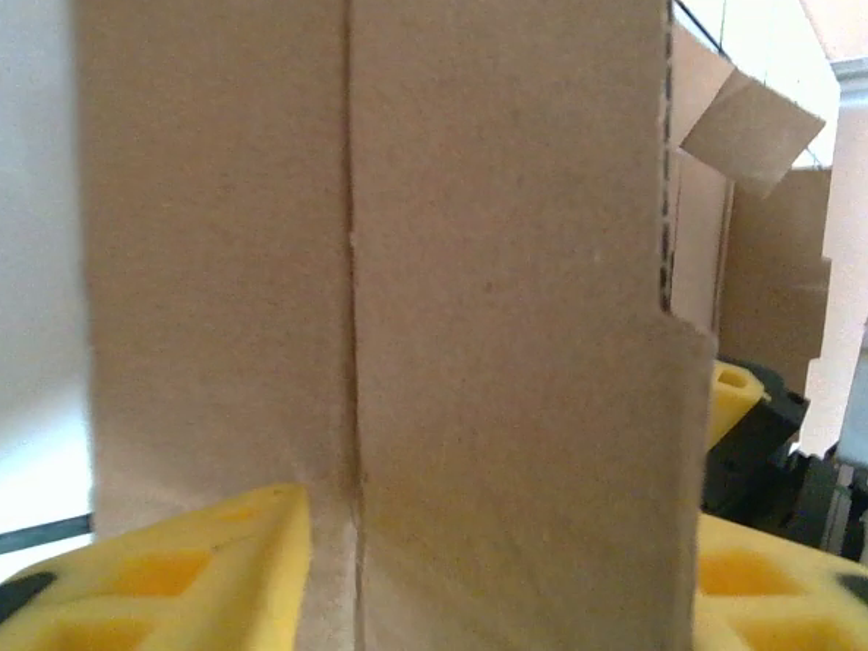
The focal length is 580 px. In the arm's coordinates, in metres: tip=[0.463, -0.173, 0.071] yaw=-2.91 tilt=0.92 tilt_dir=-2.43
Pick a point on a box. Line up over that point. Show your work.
Box: pixel (511, 315)
Where the gripper would land: (249, 438)
Gap right in the picture ≈ -0.014 m (as if seen from straight overhead; perspective puts the point's pixel right of the landing spot)
Gap up in the picture ≈ 0.035 m
Picture right, in the arm's axes = (cos(yaw), sin(yaw)) = (cos(-2.91), sin(-2.91)) = (-0.973, -0.230)
Picture up, in the arm's axes = (-sin(yaw), cos(yaw)) = (0.230, -0.973)
Move = gap right × picture right + gap up × picture up = -0.014 × (-0.973, -0.230) + 0.035 × (0.230, -0.973) = (0.022, -0.031) m
New position = tip + move = (0.463, -0.173) + (0.022, -0.031) = (0.485, -0.204) m
Distance to move = √(0.022² + (-0.031)²) = 0.038 m
Lined up to begin with (within 0.02 m)? 0.038 ≥ 0.02, so no
